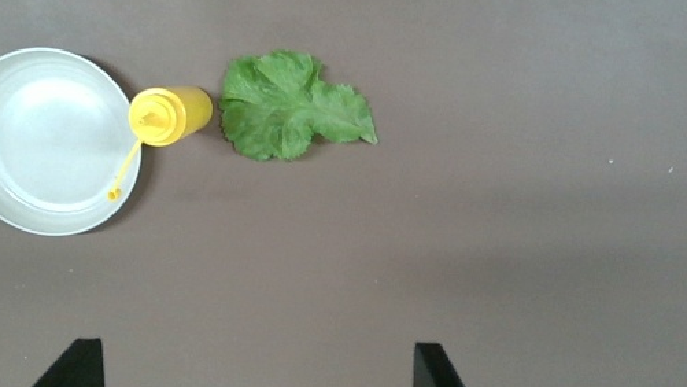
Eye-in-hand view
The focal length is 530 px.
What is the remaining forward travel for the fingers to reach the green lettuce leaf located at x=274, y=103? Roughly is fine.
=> 39 cm ahead.
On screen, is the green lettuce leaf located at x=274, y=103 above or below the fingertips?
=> In the image, the green lettuce leaf located at x=274, y=103 is above the fingertips.
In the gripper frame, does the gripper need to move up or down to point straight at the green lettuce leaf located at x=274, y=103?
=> Move the gripper up.
